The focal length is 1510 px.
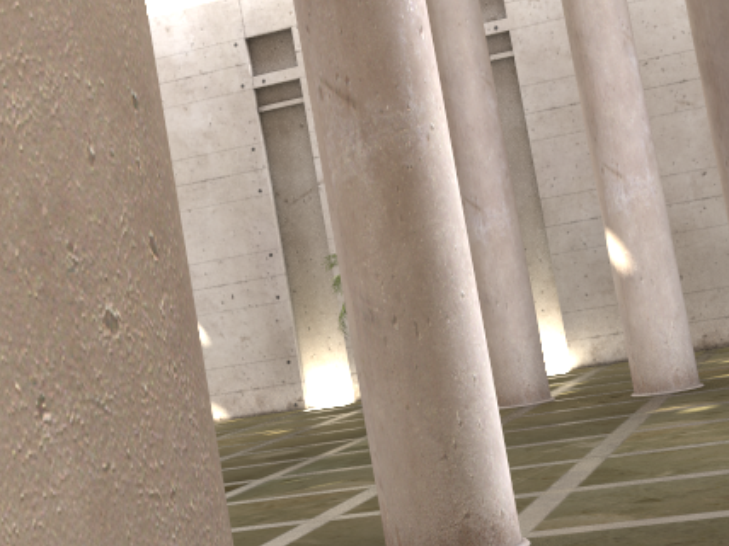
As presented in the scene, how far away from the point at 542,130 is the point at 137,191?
25724 mm

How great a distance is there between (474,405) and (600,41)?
11075 millimetres

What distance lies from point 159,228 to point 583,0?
17137 millimetres

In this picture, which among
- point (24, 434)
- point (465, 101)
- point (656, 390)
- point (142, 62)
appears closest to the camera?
point (24, 434)

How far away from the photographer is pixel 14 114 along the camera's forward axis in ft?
7.93

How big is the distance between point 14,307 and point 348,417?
22.1 m

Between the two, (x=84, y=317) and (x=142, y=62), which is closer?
(x=84, y=317)

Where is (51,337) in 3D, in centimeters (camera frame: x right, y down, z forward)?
(-50, 10, 241)

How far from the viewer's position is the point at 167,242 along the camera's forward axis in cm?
265

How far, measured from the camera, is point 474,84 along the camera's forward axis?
68.4 feet

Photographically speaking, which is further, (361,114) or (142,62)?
(361,114)

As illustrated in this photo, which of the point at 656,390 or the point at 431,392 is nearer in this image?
the point at 431,392

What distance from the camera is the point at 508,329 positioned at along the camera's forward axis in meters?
20.7

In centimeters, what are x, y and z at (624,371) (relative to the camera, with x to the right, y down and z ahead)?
(415, 158, 2481)

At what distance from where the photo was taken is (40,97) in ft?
8.02

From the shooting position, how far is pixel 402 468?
886 centimetres

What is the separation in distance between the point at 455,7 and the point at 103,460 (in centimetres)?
1893

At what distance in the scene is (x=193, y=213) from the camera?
98.1 ft

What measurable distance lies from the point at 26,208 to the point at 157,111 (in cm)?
40

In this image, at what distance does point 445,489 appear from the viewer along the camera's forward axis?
28.8 ft

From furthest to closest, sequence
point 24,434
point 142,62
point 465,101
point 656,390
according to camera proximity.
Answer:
1. point 465,101
2. point 656,390
3. point 142,62
4. point 24,434

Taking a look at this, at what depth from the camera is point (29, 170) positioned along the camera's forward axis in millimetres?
2422

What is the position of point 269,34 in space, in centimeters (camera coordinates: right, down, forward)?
(-186, -471, 2960)
